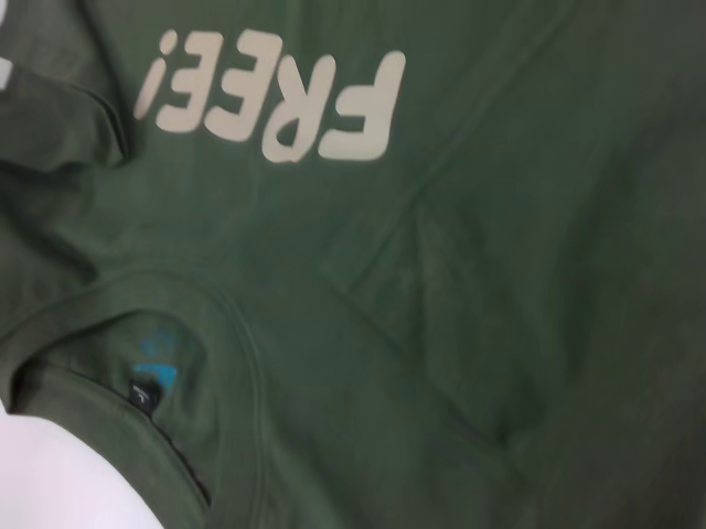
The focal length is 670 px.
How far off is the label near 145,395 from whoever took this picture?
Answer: 33.7 cm
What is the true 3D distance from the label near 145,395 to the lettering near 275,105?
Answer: 15.7 cm
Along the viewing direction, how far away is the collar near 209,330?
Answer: 31.0 cm
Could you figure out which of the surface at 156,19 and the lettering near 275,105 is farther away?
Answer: the surface at 156,19
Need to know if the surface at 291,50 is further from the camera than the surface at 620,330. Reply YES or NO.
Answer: YES
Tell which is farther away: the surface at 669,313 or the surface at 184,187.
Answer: the surface at 184,187
